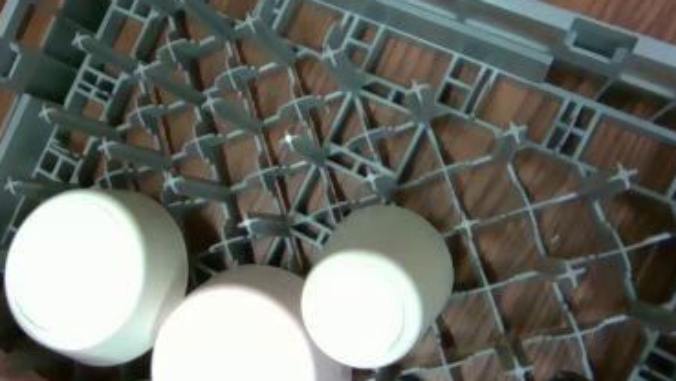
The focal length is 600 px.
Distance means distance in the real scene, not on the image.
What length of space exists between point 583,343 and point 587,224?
0.07m

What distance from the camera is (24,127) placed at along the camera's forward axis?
413 millimetres

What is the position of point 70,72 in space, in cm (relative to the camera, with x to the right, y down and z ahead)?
(-20.7, -9.2, 43.6)

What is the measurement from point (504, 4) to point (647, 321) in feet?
0.62

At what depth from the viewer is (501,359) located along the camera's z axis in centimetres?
37.7

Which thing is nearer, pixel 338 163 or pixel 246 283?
pixel 246 283

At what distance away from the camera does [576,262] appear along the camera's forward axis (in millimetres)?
375

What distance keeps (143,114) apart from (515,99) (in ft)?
0.85

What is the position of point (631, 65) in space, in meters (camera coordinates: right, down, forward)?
(0.143, -0.062, 0.316)

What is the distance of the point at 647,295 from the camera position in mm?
370

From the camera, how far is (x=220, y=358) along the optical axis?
0.32 meters

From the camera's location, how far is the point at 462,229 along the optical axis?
1.285ft

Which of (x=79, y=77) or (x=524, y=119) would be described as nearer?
(x=524, y=119)

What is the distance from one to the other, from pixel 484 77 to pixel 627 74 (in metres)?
0.09

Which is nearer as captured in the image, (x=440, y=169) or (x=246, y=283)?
(x=246, y=283)

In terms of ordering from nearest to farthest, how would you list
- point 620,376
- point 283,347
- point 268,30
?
point 283,347 → point 620,376 → point 268,30

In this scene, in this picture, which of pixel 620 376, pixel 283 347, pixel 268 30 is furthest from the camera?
pixel 268 30

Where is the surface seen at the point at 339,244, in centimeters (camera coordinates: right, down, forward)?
(0.0, 2.7, 29.8)

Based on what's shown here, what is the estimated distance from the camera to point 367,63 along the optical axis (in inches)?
16.07

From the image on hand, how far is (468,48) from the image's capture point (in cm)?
38.0

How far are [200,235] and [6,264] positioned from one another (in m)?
0.13

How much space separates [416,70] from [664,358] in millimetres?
222

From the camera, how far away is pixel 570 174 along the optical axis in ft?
1.26
